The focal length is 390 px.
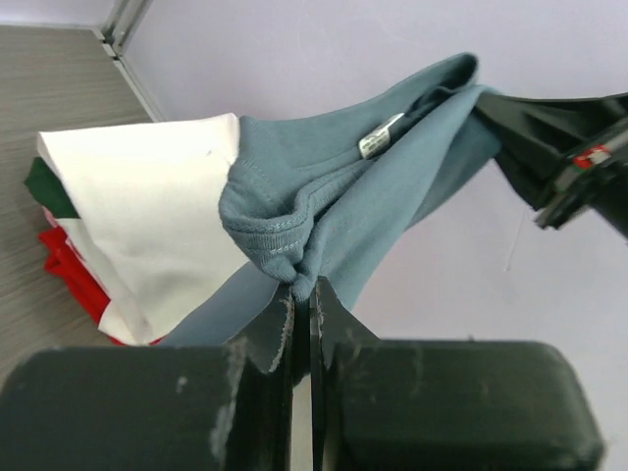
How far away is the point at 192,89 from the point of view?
0.59 meters

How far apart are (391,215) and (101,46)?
571 millimetres

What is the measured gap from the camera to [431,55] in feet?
1.36

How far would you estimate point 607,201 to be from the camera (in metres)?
0.23

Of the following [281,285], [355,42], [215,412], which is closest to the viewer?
[215,412]

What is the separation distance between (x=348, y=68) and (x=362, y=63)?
19 mm

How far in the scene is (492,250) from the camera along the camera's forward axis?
0.46m

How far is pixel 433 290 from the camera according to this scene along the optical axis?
20.45 inches

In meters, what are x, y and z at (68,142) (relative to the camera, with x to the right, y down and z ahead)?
(-0.227, -0.087, 0.350)

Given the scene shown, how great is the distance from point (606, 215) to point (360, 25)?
1.089ft

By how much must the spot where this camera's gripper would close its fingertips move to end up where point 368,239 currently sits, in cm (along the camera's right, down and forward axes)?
(2.8, -1.7, 3.1)

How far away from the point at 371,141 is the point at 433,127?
0.04 metres

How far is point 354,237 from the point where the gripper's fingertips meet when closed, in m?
0.04

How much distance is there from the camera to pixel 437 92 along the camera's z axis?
250 millimetres

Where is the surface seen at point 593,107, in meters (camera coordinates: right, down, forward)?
(0.180, -0.084, 0.246)

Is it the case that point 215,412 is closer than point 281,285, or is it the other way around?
point 215,412

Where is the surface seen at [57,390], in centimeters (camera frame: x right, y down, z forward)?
(-2.1, 1.3, 3.2)

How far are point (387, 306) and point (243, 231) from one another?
1.544ft

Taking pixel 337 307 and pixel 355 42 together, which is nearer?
pixel 337 307

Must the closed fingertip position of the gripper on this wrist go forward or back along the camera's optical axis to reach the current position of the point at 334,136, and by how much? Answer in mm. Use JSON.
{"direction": "forward", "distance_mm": 45}

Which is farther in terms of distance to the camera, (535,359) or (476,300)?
(476,300)

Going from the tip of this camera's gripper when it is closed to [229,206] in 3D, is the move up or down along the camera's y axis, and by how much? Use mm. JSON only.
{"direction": "up", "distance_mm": 29}

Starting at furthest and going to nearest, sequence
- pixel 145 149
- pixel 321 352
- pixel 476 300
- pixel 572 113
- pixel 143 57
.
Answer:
pixel 143 57
pixel 476 300
pixel 145 149
pixel 572 113
pixel 321 352

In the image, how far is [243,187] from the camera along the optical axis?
0.14 metres

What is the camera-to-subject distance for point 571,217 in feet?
0.83

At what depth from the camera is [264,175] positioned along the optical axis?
15.4 centimetres

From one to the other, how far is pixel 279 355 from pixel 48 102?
21.14 inches
